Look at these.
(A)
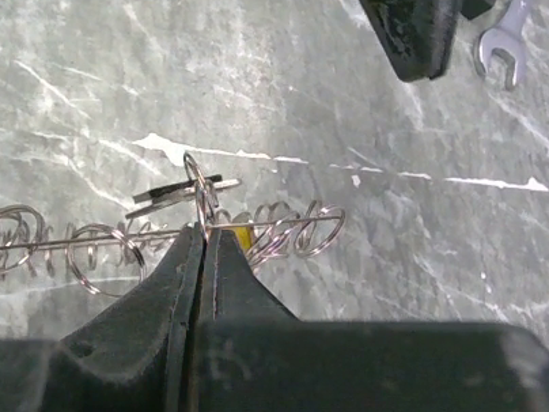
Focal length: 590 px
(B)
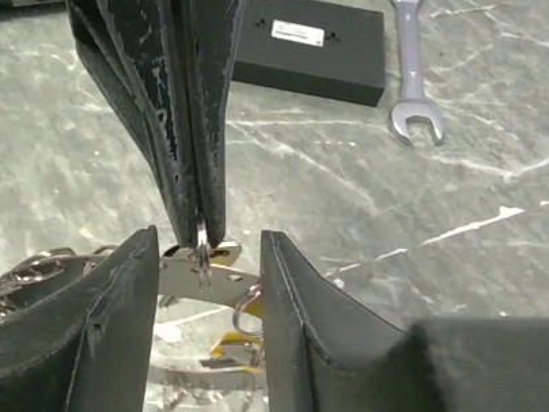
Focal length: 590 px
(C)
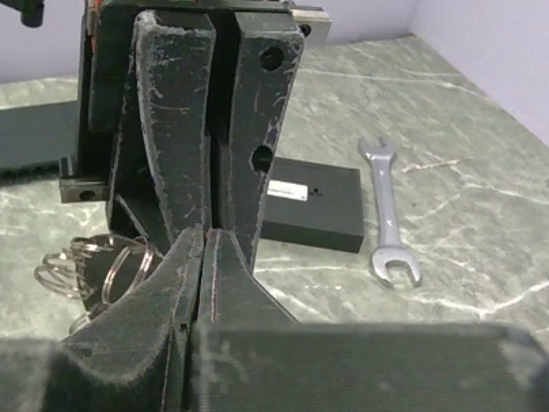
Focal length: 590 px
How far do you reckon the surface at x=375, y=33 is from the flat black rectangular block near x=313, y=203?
48 centimeters

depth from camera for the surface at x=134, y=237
22 centimeters

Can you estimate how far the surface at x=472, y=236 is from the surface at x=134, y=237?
49 centimeters

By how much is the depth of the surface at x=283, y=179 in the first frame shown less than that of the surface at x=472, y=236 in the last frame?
25 centimeters

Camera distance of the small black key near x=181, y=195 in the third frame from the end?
35 centimeters

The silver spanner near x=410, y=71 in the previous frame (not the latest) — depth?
55 centimeters

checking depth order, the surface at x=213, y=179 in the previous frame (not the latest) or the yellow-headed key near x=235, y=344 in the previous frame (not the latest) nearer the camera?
the surface at x=213, y=179 in the previous frame (not the latest)

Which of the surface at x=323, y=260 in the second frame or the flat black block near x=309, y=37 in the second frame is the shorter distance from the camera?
the surface at x=323, y=260 in the second frame

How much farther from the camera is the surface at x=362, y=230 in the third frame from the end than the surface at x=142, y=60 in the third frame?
24 centimeters

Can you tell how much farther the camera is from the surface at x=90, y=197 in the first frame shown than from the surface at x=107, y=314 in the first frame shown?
24 centimeters

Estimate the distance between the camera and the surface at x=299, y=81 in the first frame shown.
40 centimeters

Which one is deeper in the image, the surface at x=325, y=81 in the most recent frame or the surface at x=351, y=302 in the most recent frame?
the surface at x=325, y=81 in the most recent frame

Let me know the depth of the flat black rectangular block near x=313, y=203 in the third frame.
60 centimeters

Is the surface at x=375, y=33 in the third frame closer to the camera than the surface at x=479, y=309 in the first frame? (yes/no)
no

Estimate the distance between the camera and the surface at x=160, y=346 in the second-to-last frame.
39 centimeters

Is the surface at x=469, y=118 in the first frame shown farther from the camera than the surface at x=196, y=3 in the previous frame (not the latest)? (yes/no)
yes

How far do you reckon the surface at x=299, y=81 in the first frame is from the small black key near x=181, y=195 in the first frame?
12 centimeters

